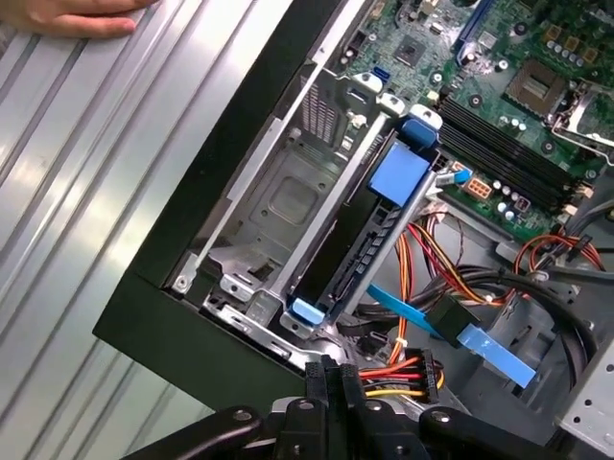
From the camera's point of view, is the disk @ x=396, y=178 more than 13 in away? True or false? false
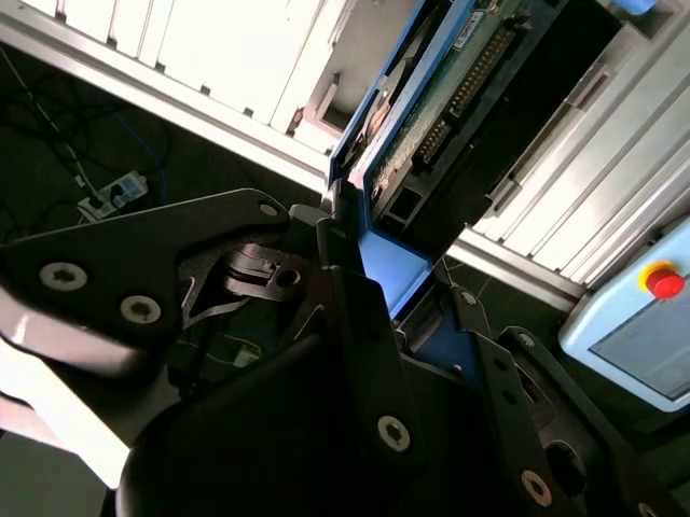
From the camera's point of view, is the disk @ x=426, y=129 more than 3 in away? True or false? true
